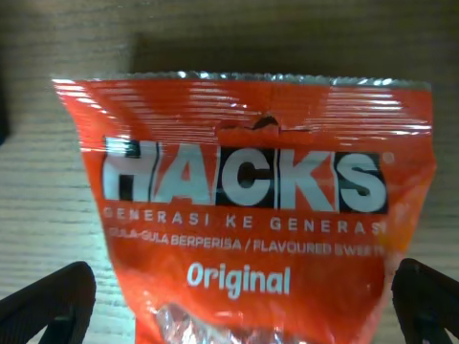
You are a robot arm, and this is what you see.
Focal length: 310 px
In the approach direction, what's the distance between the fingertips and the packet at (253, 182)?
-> 0.007 m
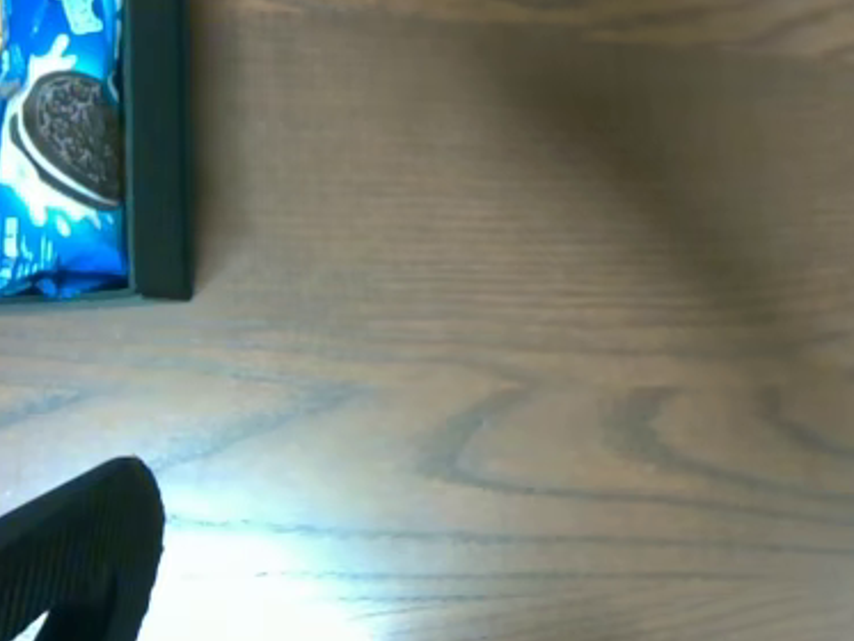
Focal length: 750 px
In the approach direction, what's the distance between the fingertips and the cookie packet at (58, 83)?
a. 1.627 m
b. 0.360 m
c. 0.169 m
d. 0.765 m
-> c
